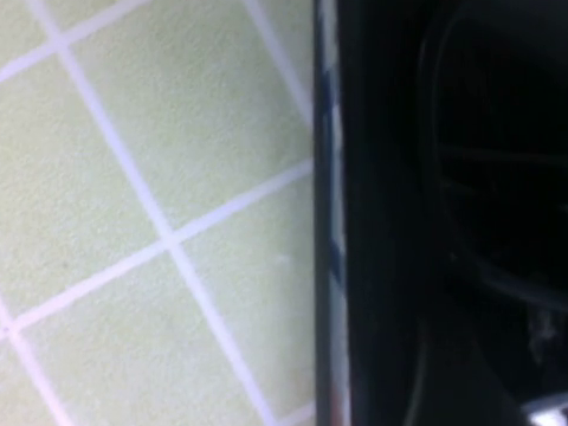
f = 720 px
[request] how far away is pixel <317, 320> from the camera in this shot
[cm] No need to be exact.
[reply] ~16 centimetres
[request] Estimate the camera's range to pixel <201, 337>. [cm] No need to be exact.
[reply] ~16 centimetres
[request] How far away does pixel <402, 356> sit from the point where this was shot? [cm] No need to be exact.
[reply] ~14 centimetres
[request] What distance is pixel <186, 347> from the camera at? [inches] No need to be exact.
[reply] ~6 inches
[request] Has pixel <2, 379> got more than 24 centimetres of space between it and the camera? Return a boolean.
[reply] false
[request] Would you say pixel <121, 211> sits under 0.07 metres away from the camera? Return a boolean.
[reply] false
